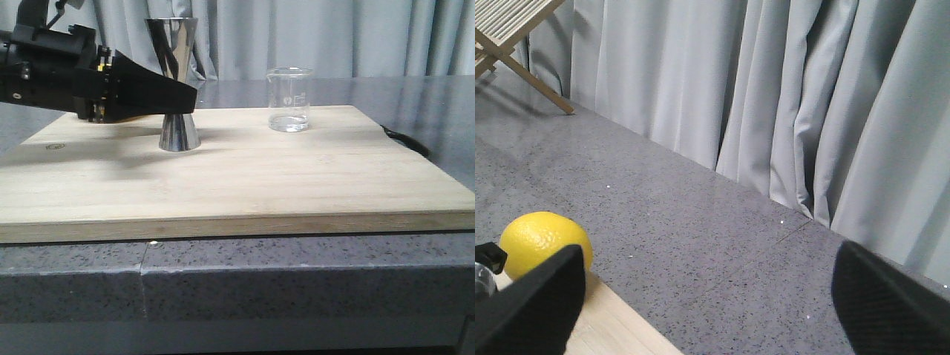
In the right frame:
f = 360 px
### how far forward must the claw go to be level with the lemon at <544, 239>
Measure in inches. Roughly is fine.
6 in

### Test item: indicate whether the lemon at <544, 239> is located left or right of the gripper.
left

